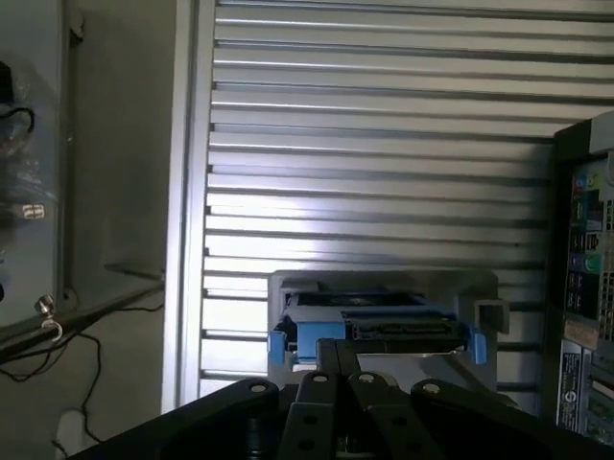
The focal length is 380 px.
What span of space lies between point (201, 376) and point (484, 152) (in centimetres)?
34.6

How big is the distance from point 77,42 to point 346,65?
4.119 ft

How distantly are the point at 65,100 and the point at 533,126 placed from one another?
4.009 ft

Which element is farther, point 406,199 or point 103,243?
point 103,243

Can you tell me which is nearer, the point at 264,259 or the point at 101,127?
the point at 264,259

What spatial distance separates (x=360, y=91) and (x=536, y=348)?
0.298m

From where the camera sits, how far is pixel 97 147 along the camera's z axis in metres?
1.210

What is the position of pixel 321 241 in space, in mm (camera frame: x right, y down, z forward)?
(15, 6, 360)

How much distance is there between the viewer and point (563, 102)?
1.155ft

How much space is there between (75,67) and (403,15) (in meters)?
1.254

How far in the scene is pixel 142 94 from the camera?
1.204 m

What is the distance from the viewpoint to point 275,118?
360mm

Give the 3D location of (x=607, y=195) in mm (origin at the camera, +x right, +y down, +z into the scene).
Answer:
(239, -30, 296)

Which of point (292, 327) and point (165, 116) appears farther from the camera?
point (165, 116)

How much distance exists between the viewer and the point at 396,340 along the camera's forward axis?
20.4 cm

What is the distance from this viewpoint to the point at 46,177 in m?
1.055

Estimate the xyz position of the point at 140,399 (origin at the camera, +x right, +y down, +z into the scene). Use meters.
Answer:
(-0.536, 0.534, 1.210)

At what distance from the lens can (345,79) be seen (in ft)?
1.174

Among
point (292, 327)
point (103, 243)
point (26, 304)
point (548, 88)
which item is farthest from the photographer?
point (103, 243)

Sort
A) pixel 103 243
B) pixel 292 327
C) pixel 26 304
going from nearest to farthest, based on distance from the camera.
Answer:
pixel 292 327 → pixel 26 304 → pixel 103 243

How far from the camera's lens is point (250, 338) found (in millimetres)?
363

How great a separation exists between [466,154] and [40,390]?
1467 mm

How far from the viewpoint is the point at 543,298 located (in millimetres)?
357
